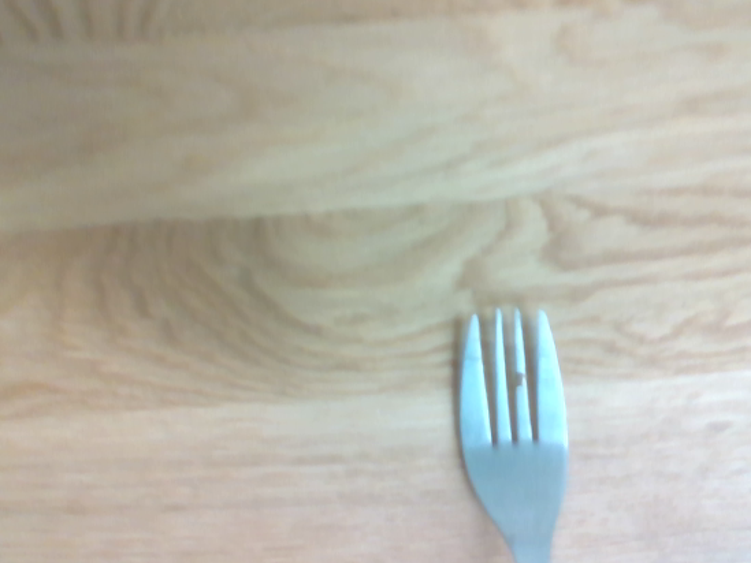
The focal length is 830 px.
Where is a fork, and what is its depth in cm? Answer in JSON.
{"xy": [517, 474], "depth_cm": 22.0}
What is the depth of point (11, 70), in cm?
22.2
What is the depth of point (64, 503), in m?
0.222
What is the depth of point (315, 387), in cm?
22.3
